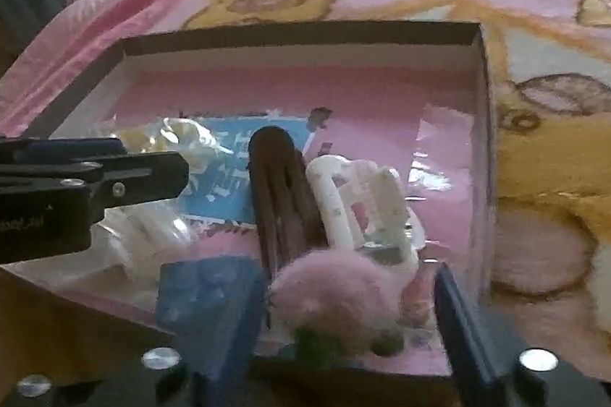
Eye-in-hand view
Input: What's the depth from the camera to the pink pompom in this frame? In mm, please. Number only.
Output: 128
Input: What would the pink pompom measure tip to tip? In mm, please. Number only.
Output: 41
